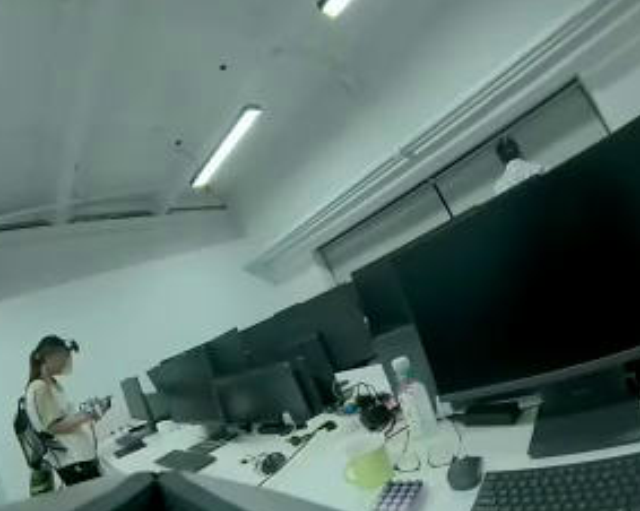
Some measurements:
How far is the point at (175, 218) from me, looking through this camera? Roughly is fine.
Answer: I'd estimate 455 centimetres.
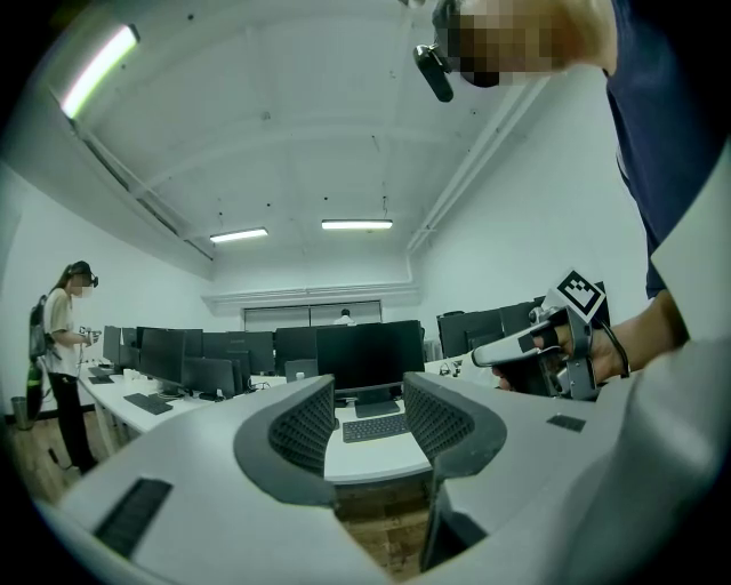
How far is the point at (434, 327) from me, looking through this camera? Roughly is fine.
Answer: I'd estimate 356 centimetres.
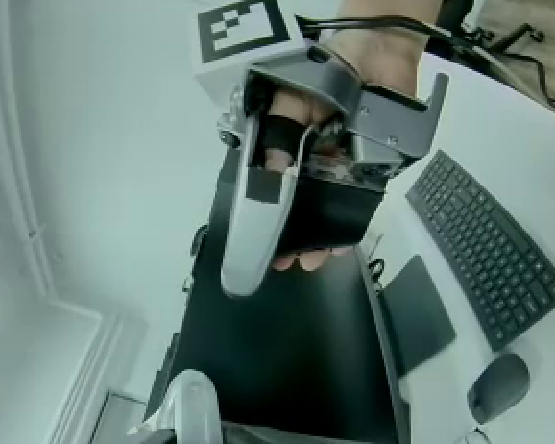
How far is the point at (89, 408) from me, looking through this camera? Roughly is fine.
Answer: I'd estimate 219 centimetres.
